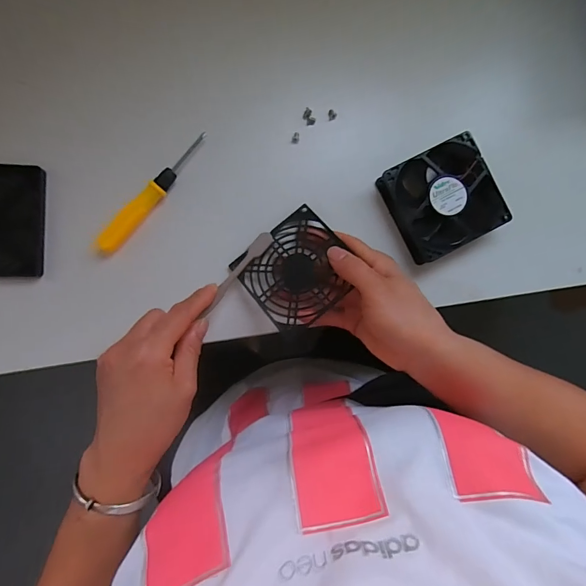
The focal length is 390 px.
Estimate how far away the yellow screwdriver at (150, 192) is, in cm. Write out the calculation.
Edges: (205, 135), (98, 253)
Real size parallel to the image plane: about 14.2 cm
Size in the image = sqrt((205 - 98)^2 + (253 - 135)^2) = 159 px
Distance = focal length * real size / size in the image = 390 * 14.2 / 159 = 34.8 cm
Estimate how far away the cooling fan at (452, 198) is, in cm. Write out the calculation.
Edges: (395, 223), (491, 174)
Real size parallel to the image plane: about 10.1 cm
Size in the image = sqrt((491 - 395)^2 + (223 - 174)^2) = 108 px
Distance = focal length * real size / size in the image = 390 * 10.1 / 108 = 36.5 cm
